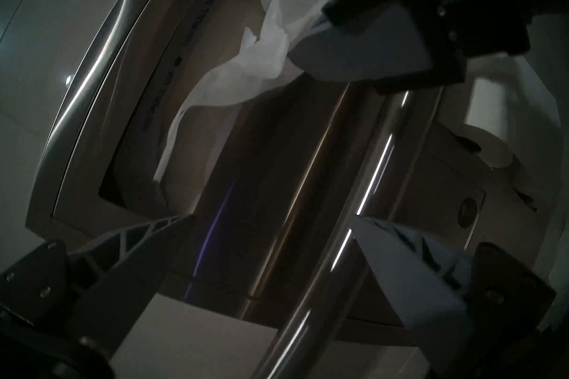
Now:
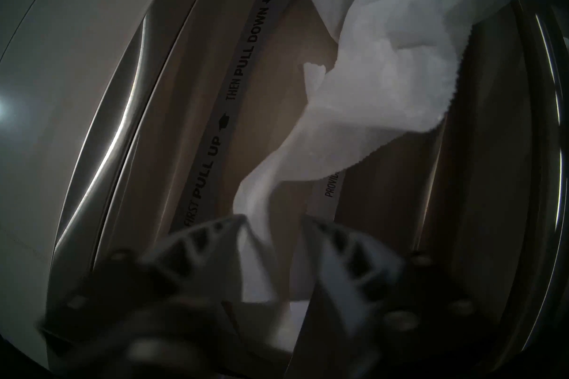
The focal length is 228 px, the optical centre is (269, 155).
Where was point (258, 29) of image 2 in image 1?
out of view
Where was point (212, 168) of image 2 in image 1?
[164, 93]
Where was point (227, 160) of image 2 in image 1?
[176, 89]
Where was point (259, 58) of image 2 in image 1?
[211, 18]
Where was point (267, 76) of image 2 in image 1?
[214, 33]
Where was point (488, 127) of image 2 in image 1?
[368, 95]
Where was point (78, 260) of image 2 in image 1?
[68, 134]
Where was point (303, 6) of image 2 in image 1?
out of view
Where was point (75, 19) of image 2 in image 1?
out of view
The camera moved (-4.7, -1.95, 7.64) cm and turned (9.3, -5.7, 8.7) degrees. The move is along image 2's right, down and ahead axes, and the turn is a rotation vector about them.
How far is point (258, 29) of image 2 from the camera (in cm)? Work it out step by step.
Match in image 1: out of view, so can't triangulate
Depth ~ 17.6 cm
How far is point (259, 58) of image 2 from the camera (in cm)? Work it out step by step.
Match in image 1: (211, 18)
Lens distortion: too large to triangulate
Depth ~ 17.1 cm
